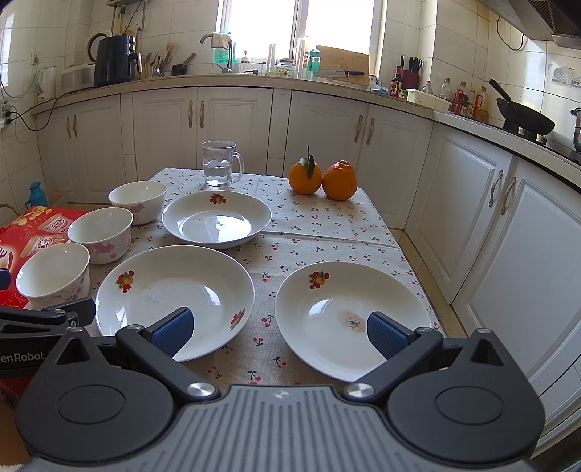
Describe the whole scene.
A table in a kitchen holds white plates and small bowls with red floral decoration, along with a clear mug and two orange round fruits or vegetables. Behind it are pale cabinets and a counter with a dark kettle, a faucet, utensils and bottles, and a dark pan sits on the right. Black gripper parts are visible at the bottom and left of the view.
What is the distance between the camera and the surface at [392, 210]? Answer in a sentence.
The surface at [392, 210] sits about 1.44 meters away.
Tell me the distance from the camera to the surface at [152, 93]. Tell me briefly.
Estimated at 1.09 meters.
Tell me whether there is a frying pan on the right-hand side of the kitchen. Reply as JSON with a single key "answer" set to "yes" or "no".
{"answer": "yes"}
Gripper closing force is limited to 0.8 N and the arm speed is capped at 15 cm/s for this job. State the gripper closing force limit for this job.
0.8 N
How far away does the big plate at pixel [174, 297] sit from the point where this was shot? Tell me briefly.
0.30 meters from the camera.
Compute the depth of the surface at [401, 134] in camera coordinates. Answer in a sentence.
It's 1.19 meters away.
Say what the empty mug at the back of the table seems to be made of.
The mug seems to be made of clear glass.
